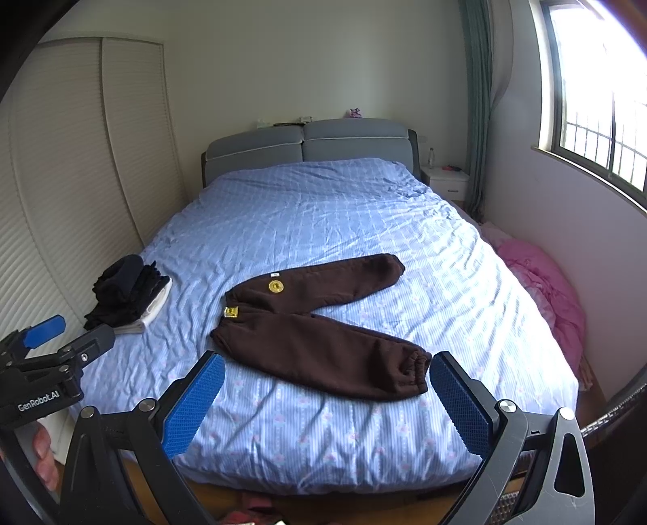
Q1. What's the camera-distance offset of the point at 454,153 beyond the point at 475,243? (Unit: inches) Answer in a sentence.
A1. In this image, the point at 454,153 is behind the point at 475,243 by roughly 45.5 inches.

Q2. Is it more than 40 inches from the camera to the point at 290,293? (yes/no)
A2. No

Q3. What's the distance from my viewpoint to the point at 159,113? (Unit: inches) Answer in a sentence.
A3. In this image, the depth of the point at 159,113 is roughly 64.6 inches.

Q4. Between the point at 290,293 and the point at 475,243, what's the distance? (Unit: inches) Answer in a sentence.
A4. The direct distance between the point at 290,293 and the point at 475,243 works out to 29.6 inches.

Q5. Is the point at 334,77 nearer the camera than the point at 348,254, or is it the reverse? Answer in a sentence.
A5. Checking the point at 334,77 against the point at 348,254, the one with less depth is the point at 348,254.

